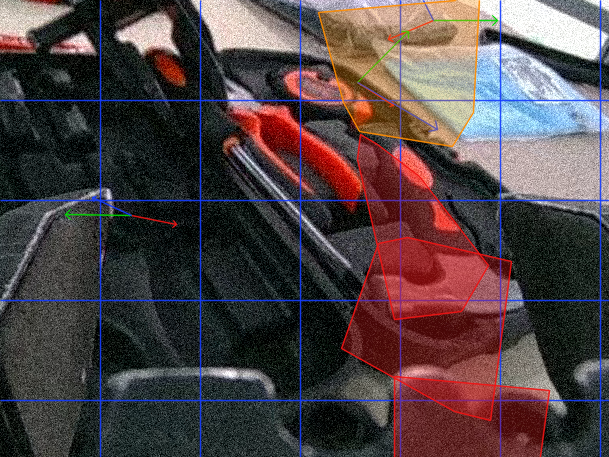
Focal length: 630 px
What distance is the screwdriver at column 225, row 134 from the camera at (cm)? Around 29.8 centimeters
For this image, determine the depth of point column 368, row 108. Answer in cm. Around 40.5 centimeters
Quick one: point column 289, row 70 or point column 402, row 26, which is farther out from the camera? Point column 402, row 26
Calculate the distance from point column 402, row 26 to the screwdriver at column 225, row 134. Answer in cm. Around 37.8 centimeters
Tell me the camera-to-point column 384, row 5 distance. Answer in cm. Around 61.9 centimeters
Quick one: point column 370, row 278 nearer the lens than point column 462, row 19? Yes
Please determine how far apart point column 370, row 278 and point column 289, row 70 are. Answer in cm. Around 20.0 centimeters
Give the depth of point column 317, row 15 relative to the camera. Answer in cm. Around 56.4 centimeters
